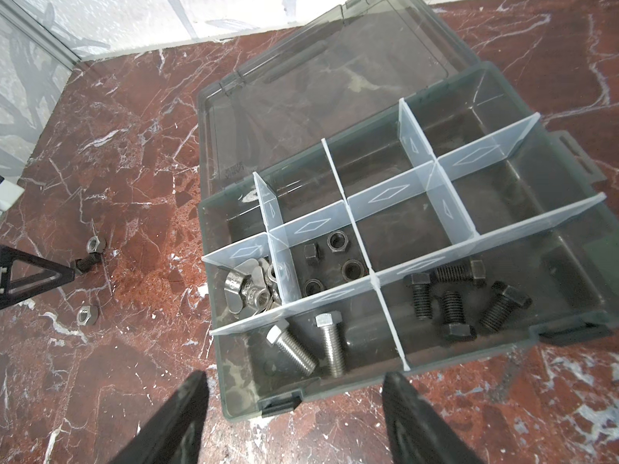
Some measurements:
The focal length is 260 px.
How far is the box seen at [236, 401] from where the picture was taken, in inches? 8.7
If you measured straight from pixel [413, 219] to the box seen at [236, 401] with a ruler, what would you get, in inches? 8.7
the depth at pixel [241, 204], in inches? 11.8
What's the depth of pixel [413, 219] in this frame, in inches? 10.0
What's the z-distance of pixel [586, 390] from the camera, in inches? 7.6
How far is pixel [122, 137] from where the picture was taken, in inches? 17.2
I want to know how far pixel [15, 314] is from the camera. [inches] 15.3
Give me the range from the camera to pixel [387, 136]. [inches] 10.6
